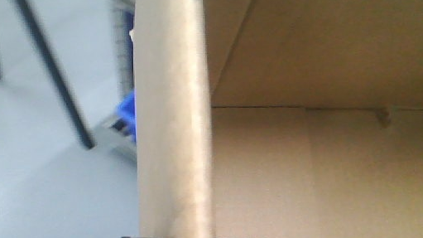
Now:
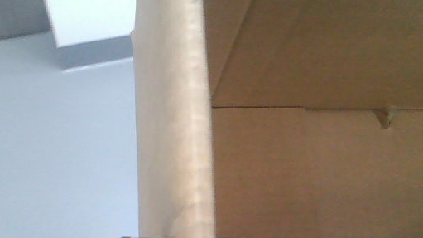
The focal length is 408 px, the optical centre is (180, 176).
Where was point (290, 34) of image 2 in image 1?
[288, 36]
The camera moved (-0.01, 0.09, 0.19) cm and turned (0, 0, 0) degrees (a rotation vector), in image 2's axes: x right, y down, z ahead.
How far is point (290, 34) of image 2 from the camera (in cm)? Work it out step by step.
Same point in image 1: (288, 36)
Lens distortion: small
Corrected for the turn = (288, 36) rotated by (0, 0, 0) degrees = (288, 36)
Parallax in x = 288 - 290 = -2 px, too small to triangulate
Depth by eye ~ 26.2 cm
